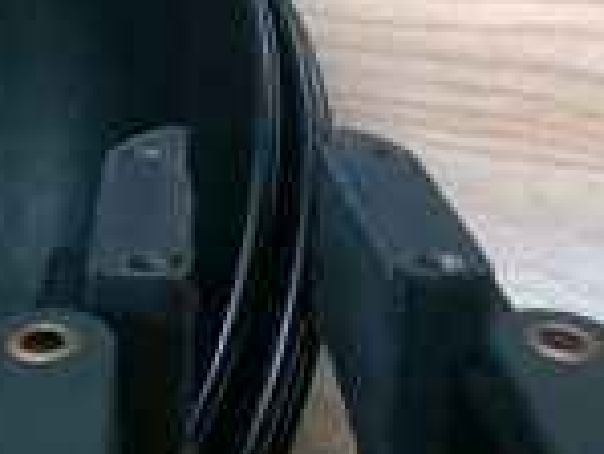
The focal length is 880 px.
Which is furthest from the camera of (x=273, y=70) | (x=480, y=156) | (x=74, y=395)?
(x=480, y=156)

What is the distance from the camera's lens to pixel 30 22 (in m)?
0.172

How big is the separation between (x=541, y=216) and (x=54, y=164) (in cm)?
8.5

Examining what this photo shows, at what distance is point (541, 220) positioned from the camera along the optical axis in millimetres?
151

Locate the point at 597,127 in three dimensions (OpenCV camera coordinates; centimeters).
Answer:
(5.0, -1.7, 15.7)

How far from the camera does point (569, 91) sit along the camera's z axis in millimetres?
162

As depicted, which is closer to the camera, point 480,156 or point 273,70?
point 273,70

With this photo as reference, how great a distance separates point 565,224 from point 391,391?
0.270ft

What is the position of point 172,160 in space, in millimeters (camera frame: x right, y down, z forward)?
(-14, -7, 92)

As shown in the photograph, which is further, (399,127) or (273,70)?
(399,127)

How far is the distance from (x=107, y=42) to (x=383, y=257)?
101 millimetres

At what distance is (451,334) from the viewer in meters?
0.075

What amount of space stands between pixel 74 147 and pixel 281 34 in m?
0.051

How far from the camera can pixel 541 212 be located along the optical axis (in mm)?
152

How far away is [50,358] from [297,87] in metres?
0.066

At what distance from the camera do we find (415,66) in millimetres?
174

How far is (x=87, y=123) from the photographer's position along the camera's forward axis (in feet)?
0.521

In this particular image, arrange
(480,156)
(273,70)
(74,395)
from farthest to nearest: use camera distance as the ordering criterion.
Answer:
1. (480,156)
2. (273,70)
3. (74,395)

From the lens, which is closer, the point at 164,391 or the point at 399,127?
the point at 164,391

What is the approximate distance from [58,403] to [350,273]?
3.4cm

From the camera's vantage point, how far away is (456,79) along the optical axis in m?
0.170

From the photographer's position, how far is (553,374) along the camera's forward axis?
0.227 ft

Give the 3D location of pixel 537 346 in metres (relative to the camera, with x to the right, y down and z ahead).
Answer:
(0.018, 0.009, 0.073)
